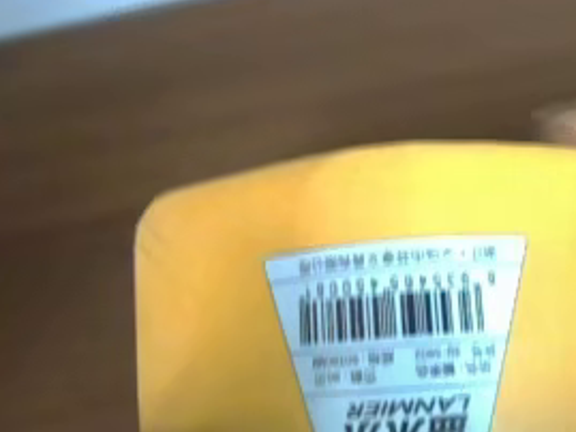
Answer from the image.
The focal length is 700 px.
Question: Has the small yellow box at (425, 388) got more than 4 centimeters of space between it and the camera? True or false?
Answer: true

Question: Work out whether the spot at (322, 16) or the spot at (572, 178) is the more distant one.
Answer: the spot at (322, 16)

Question: Report the depth value at the spot at (125, 97).
Answer: 46.2 centimeters

Question: Estimate depth: the spot at (140, 20).
Answer: 48.8 centimeters

Question: what depth is the spot at (114, 242) at
Answer: 41.8 centimeters

Question: Depth reading at the spot at (73, 97)?
Answer: 47.2 centimeters

Question: Tell me the distance from the viewpoint to the spot at (204, 133).
Answer: 43.3 centimeters

